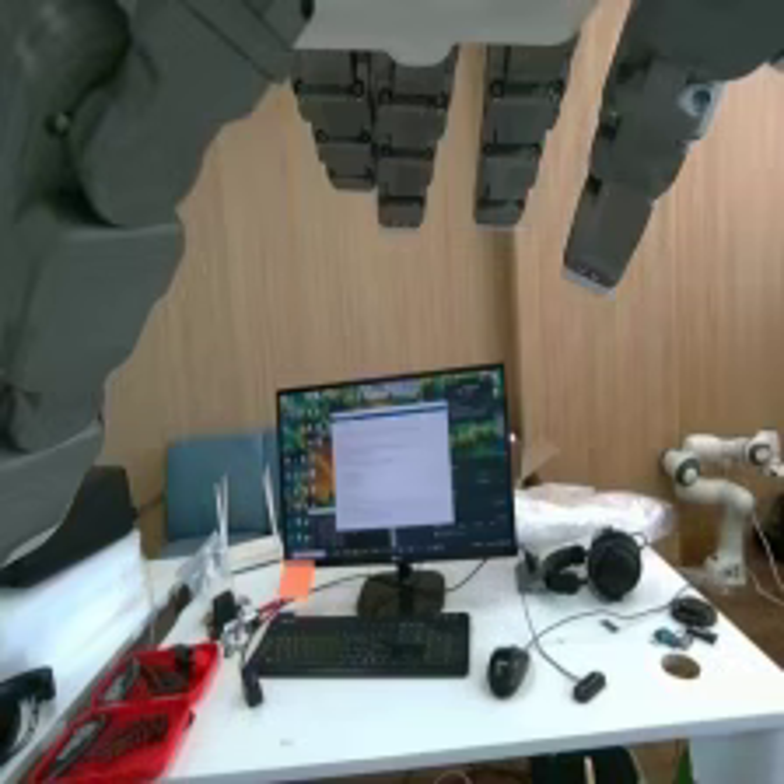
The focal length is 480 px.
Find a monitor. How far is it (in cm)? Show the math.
Location: (404, 470)
Endpoints: (283, 500), (510, 482)
Apparent size = sqrt((510 - 283)^2 + (500 - 482)^2) = 228 px
True size: about 52.8 cm
Depth = focal length * true size / apparent size = 480 * 52.8 / 228 = 111.2 cm
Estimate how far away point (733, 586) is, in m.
2.348
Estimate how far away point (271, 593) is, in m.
1.231
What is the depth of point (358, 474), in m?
1.113
